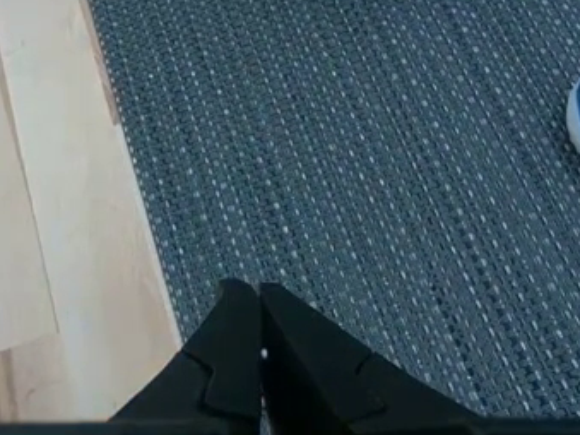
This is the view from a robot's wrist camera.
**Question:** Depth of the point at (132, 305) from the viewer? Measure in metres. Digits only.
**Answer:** 0.214

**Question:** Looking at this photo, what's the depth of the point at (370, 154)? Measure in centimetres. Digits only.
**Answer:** 23.2

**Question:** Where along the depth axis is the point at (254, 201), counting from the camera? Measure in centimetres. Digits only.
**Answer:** 22.6

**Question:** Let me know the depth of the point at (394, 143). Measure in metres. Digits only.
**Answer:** 0.234

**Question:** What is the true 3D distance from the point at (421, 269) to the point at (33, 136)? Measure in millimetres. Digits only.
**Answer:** 172

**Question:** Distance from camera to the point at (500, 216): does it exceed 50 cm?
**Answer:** No

